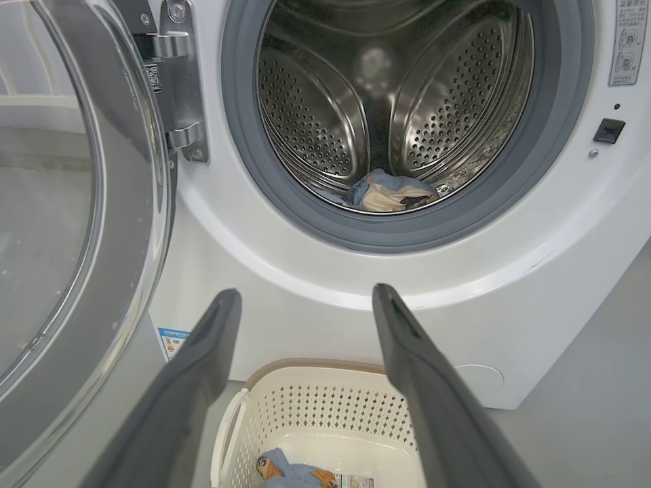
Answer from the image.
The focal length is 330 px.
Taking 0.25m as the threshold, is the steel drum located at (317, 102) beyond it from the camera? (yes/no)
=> yes
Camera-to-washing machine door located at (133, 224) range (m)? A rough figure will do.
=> 0.20
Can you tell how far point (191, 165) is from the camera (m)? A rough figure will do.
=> 0.35
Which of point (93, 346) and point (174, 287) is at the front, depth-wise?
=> point (93, 346)
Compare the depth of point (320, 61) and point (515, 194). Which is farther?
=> point (320, 61)
